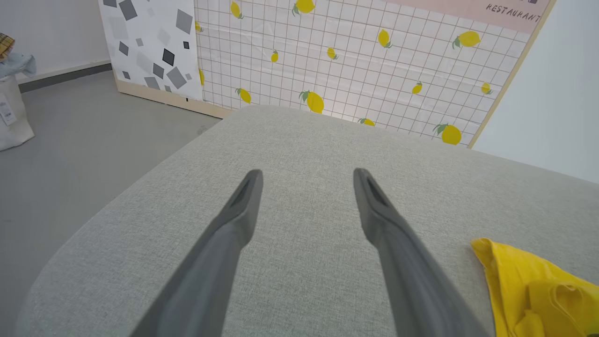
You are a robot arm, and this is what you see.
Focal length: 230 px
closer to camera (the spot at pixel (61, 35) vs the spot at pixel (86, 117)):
spot at pixel (86, 117)
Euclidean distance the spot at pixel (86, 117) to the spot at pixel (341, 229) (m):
1.4
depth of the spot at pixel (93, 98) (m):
1.2
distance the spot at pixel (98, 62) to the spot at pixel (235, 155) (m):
1.8
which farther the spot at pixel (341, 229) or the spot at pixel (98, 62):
spot at pixel (98, 62)
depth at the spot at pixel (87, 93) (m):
1.3
